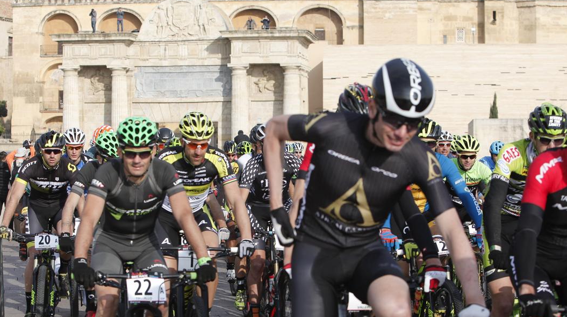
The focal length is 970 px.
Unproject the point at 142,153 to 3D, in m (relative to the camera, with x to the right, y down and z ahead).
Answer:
(-1.00, -0.04, 6.91)

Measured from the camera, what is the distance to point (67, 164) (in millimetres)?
10790

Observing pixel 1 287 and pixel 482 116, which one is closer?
pixel 1 287

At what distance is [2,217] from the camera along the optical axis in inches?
396

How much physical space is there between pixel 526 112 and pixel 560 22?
1881 centimetres

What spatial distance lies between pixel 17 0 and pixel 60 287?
6584 centimetres

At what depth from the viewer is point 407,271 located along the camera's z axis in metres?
9.41

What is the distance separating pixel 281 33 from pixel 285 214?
136ft

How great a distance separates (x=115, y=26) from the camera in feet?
237

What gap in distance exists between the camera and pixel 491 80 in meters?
57.0

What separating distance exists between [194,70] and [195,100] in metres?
1.51

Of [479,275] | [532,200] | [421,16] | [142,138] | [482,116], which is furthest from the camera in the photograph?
[421,16]

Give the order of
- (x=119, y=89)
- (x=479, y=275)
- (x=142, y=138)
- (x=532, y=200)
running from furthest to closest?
(x=119, y=89), (x=479, y=275), (x=142, y=138), (x=532, y=200)

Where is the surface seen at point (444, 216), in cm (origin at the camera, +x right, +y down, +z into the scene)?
(84, 30, 507)

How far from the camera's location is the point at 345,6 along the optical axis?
7065cm

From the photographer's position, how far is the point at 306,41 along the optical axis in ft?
156

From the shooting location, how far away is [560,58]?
57399 mm

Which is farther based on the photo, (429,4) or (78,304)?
(429,4)

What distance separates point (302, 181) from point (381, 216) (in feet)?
6.87

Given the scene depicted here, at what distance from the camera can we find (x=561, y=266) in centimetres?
601

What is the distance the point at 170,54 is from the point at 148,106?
280 centimetres

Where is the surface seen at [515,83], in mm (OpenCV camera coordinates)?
(13598, -4402, 57179)

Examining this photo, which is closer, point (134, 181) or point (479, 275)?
point (134, 181)
